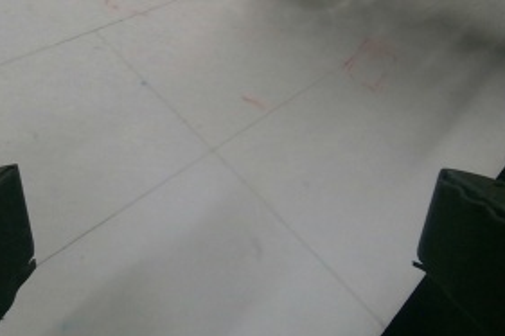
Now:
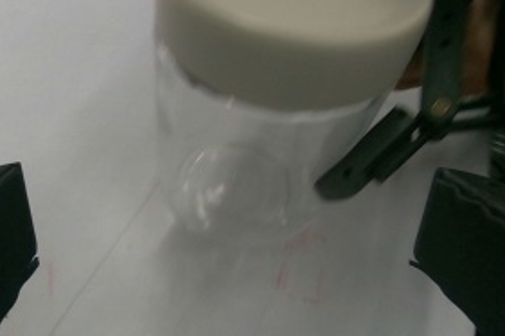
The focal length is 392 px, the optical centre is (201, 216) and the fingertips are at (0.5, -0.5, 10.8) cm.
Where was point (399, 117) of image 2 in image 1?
out of view
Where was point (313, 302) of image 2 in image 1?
[370, 88]
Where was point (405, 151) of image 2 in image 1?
out of view
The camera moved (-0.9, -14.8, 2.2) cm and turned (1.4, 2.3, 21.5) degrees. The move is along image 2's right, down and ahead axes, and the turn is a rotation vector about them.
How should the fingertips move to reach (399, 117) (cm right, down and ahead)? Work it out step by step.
Same point in image 1: out of view, so can't triangulate
Estimated depth: about 15.9 cm
Right of the camera = (x - centre x) * depth / focal length = (399 - 201) * 15.9 / 392 = 8.0 cm
Down from the camera = (y - centre y) * depth / focal length = (117 - 216) * 15.9 / 392 = -4.0 cm
Offset = (right, down, depth) - fingertips = (8.0, -4.0, 15.9) - (0.5, -0.5, 10.8) = (7.5, -3.5, 5.1) cm
Is that point where the fingertips would close? no
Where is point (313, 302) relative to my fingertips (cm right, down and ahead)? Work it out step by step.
Same point in image 1: (370, 88)
Lens distortion: small
Without the rotation = (370, 88) rotated by (-1.4, -2.3, -21.5) degrees = (295, 51)
Parallax in y = 51 - 302 = -251 px
Pixels from centre = 51 - 216 = -165 px
Depth = (focal length * move down - pixels from centre * move ahead) / parallax = (392 * (-14.8) - (-165) * 2.2) / (-251) = (-5801.6 - (-363)) / (-251) = -5438.6 / (-251) = 21.7 cm
Right of the camera = (x - centre x) * depth / focal length = (313 - 201) * 21.7 / 392 = 6.2 cm
Down from the camera = (y - centre y) * depth / focal length = (302 - 216) * 21.7 / 392 = 4.8 cm
Offset = (right, down, depth) - fingertips = (6.2, 4.8, 21.7) - (0.5, -0.5, 10.8) = (5.7, 5.3, 10.9) cm
Is that point where the fingertips would close? no
